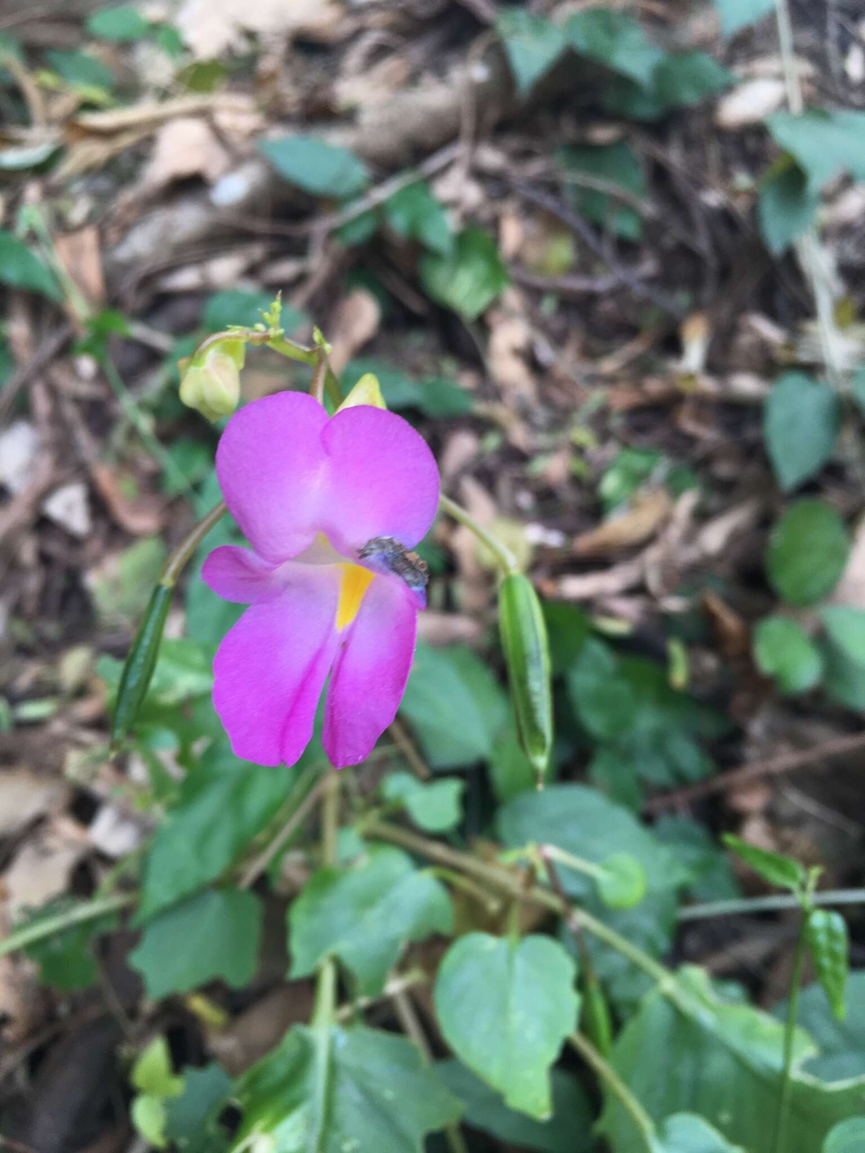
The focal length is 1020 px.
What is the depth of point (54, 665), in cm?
17.7
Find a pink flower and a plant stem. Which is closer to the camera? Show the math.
Pink flower: at (320, 575), depth ≈ 9.3 cm
Plant stem: at (536, 898), depth ≈ 13.2 cm
Comparison: 9.3 < 13.2
Answer: pink flower
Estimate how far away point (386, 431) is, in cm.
8.3
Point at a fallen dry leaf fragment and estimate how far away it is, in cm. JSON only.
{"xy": [627, 526], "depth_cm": 18.0}
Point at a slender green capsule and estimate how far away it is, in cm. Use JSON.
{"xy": [526, 666], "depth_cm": 9.7}
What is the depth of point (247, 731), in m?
0.087
